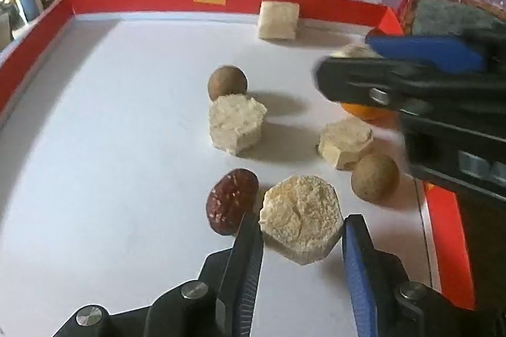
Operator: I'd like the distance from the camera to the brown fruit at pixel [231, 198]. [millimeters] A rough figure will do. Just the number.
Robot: 142
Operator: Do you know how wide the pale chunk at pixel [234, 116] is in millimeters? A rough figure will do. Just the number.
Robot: 26
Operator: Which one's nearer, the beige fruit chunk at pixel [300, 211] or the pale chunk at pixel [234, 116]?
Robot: beige fruit chunk
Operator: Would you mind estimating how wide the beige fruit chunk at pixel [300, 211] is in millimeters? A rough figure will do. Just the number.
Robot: 27
